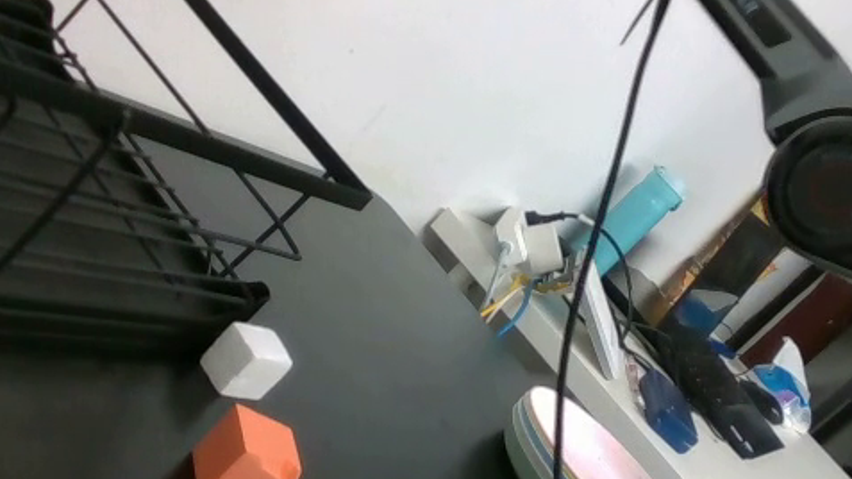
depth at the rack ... 60.3 cm.
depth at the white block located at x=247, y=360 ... 61.3 cm.
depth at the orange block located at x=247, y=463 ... 52.0 cm.
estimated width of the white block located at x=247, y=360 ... 4.6 cm.
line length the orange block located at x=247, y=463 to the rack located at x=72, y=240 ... 18.2 cm.
